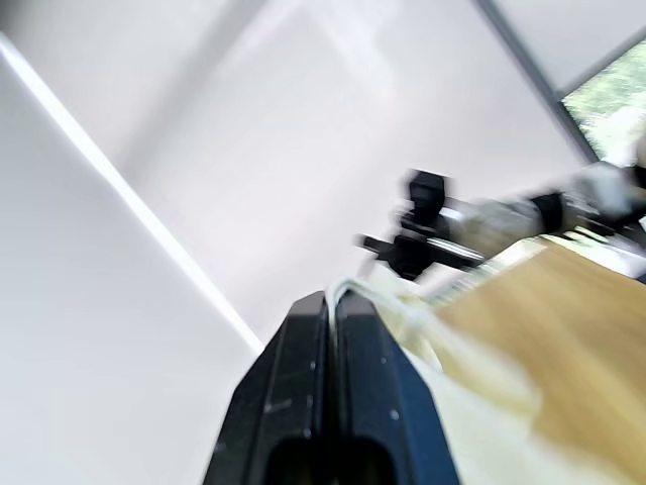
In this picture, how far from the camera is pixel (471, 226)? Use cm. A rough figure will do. roughly 36 cm
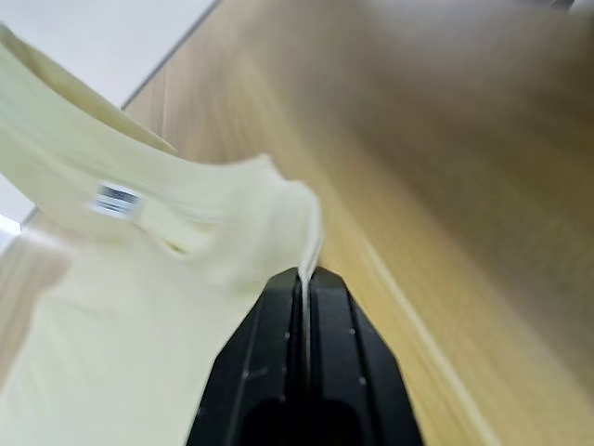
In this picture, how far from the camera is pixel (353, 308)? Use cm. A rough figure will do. roughly 7 cm
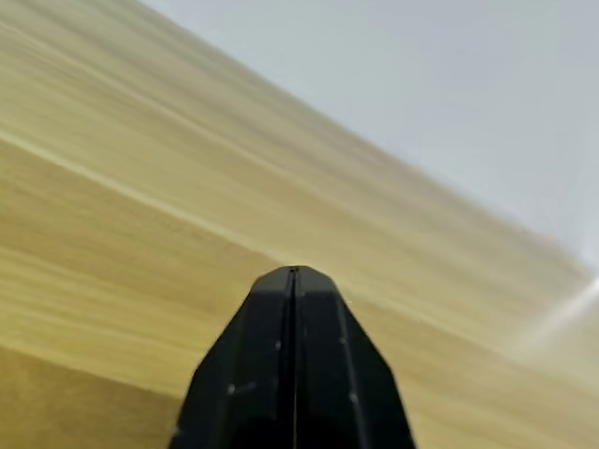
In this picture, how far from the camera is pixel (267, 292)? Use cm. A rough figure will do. roughly 8 cm
